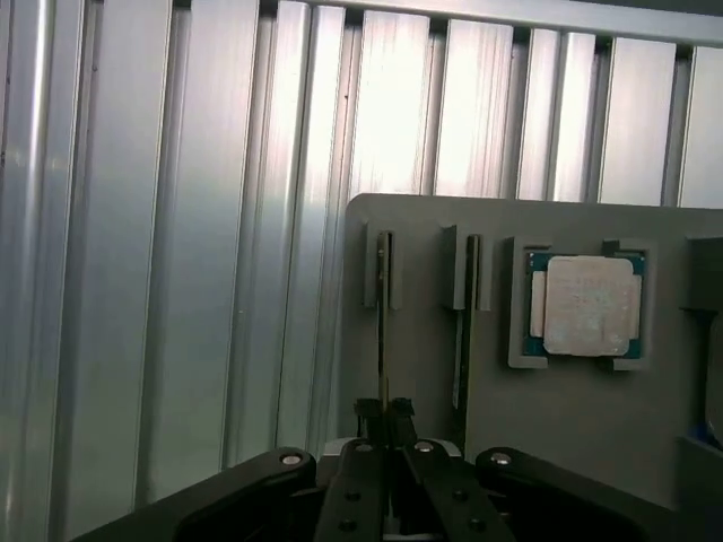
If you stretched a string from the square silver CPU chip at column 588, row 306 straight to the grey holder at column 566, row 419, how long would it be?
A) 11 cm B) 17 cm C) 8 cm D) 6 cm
D)
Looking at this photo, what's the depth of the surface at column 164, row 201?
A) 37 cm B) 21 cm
B)
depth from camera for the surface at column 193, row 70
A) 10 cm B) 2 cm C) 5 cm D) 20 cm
D)
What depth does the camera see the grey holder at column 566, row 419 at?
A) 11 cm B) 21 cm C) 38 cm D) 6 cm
B)
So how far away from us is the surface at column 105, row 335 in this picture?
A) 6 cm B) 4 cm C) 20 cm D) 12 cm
C)
